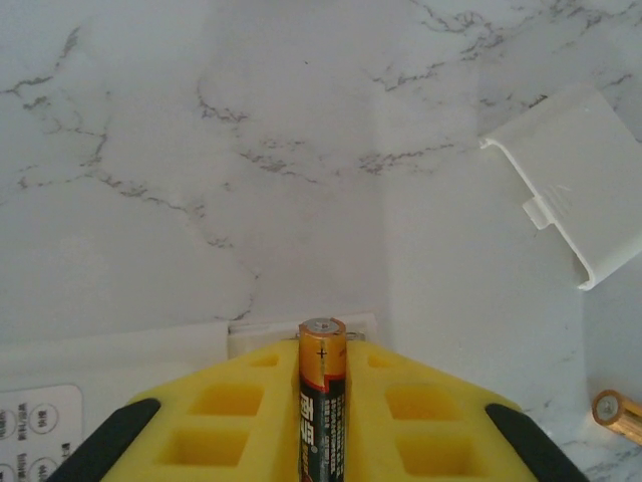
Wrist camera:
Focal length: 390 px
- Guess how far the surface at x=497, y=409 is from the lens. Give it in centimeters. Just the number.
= 6.2
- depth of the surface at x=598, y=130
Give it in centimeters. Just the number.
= 11.9
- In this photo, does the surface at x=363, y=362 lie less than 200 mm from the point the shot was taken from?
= yes
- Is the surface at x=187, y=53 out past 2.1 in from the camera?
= yes
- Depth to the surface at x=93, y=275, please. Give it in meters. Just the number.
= 0.108
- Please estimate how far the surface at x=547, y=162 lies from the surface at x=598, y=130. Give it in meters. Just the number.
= 0.021
